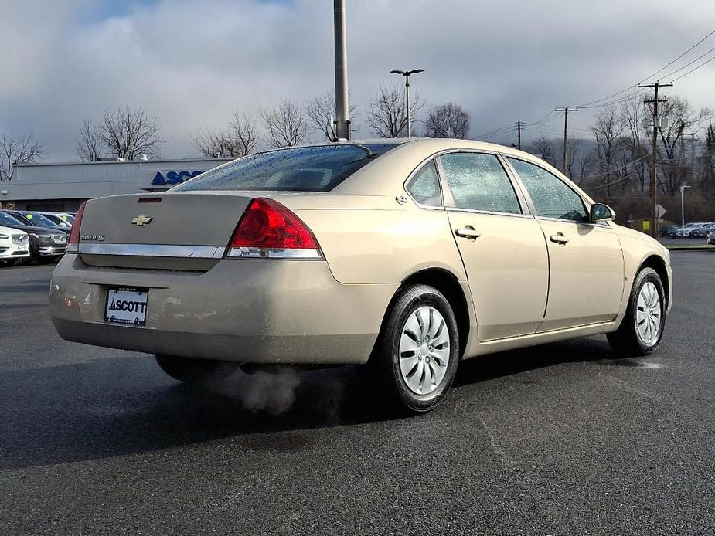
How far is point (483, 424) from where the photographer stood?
162 inches

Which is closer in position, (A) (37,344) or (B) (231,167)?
(B) (231,167)

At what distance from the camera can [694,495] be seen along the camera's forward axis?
9.98 ft

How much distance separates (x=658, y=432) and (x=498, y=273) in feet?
4.22

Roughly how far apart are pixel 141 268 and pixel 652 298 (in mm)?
4199

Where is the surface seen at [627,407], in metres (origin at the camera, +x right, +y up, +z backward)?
(1.55, -0.80, -4.51)

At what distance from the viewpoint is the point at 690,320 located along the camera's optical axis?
834 centimetres

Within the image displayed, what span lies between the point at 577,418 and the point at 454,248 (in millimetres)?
1143

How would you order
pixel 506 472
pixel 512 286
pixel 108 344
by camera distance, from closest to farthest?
pixel 506 472 → pixel 108 344 → pixel 512 286

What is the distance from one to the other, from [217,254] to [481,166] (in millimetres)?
2065

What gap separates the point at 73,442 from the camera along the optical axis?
3.78 m

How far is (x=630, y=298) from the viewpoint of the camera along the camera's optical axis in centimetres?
607

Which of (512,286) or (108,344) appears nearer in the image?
(108,344)

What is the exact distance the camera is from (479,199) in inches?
191

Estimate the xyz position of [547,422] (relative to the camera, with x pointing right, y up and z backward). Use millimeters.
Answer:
(1009, -819, -4168)

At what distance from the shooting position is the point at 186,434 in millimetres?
3928

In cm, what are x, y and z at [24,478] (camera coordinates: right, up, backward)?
(-139, -88, -327)

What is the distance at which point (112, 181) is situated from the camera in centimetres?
5622

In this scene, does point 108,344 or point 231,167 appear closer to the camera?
point 108,344

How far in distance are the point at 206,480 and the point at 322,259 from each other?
1.15 metres

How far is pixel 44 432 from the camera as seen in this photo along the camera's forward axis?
3967mm

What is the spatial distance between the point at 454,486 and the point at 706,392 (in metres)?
2.47

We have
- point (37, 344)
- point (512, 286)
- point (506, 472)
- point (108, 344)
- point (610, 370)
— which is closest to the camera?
point (506, 472)
